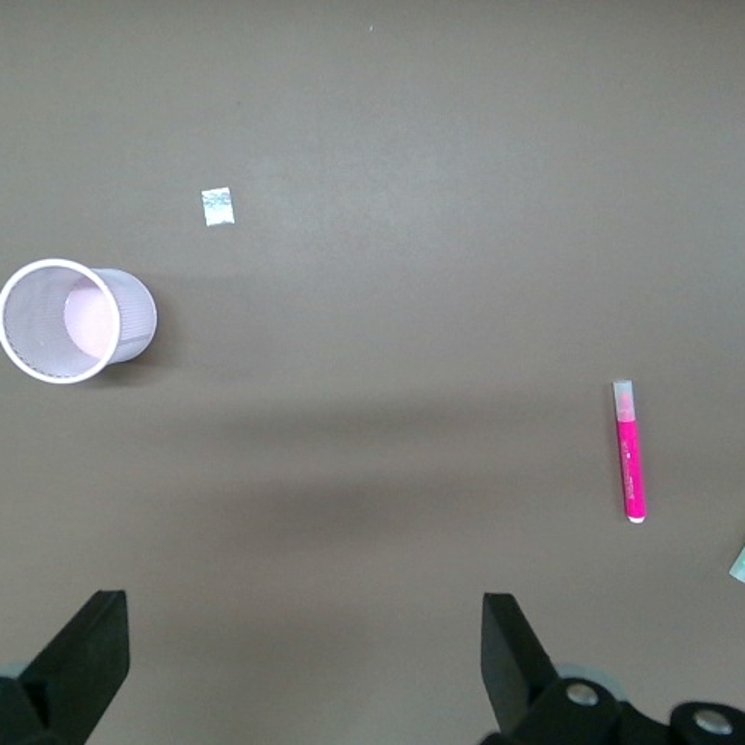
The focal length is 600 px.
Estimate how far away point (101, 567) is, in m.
0.565
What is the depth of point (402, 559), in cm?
56.3
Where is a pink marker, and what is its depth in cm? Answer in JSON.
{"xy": [635, 500], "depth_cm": 54.5}
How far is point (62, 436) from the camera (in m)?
0.547
